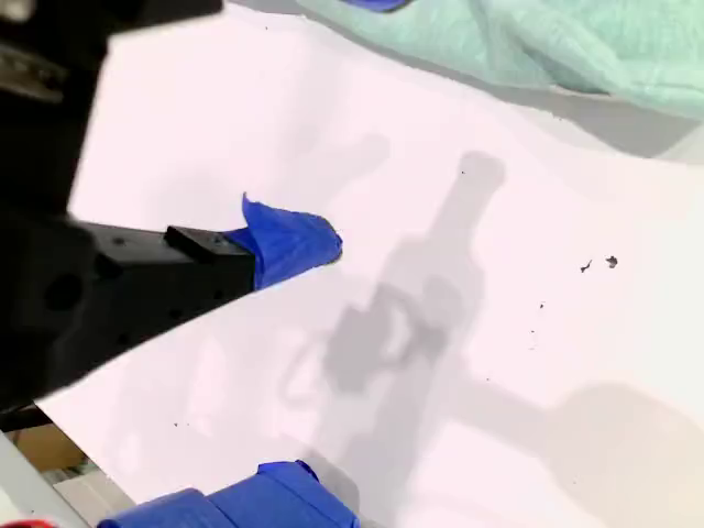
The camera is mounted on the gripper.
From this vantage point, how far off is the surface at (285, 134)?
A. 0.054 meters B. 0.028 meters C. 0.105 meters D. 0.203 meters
D
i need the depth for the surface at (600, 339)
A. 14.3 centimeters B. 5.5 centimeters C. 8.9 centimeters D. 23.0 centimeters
A
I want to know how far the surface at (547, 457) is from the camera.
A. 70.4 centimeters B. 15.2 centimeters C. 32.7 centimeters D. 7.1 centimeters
B
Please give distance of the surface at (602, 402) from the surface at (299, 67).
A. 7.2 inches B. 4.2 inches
A
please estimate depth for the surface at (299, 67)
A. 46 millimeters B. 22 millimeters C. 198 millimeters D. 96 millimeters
C
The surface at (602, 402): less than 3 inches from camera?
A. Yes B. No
B
